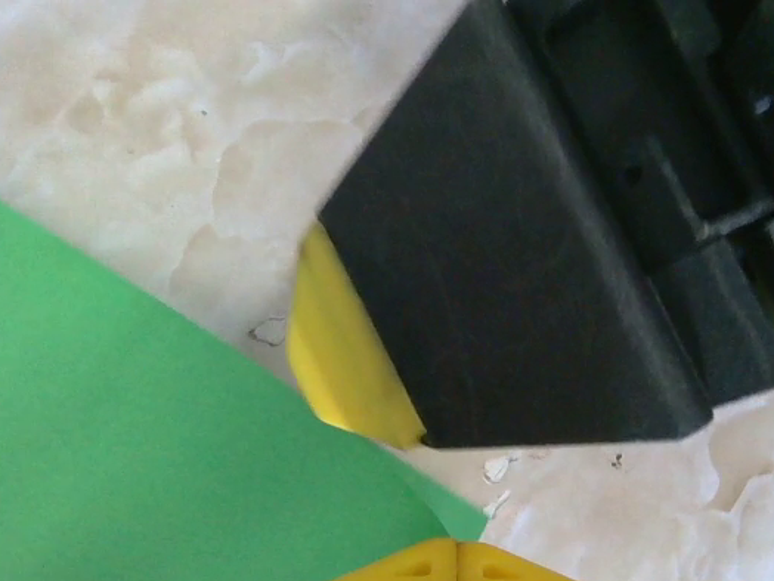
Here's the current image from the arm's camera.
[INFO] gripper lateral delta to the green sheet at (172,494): 6.6 cm to the left
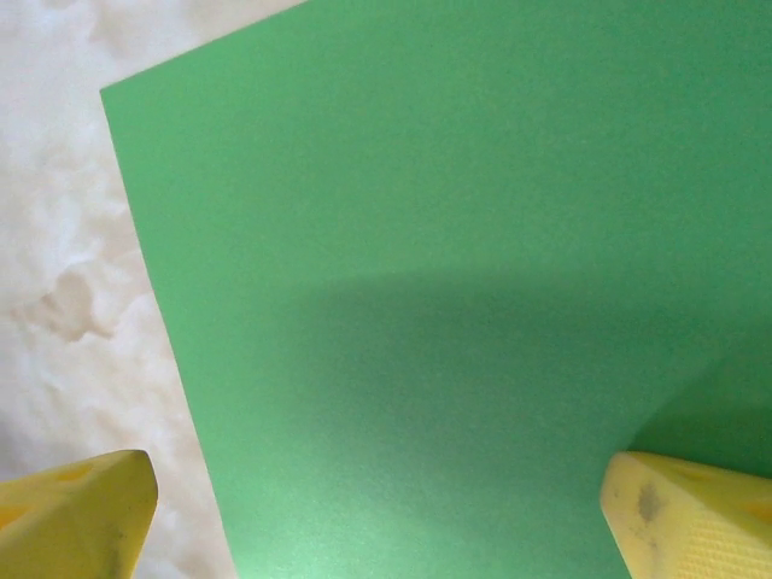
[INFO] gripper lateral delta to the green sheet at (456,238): 1.3 cm to the right
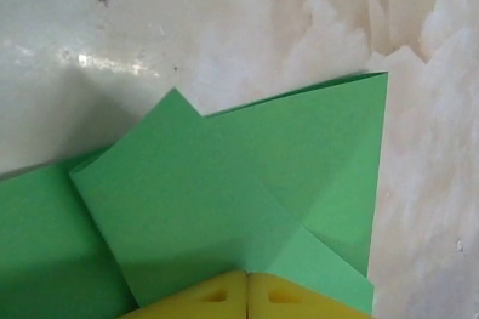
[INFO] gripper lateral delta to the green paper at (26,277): 2.9 cm to the left
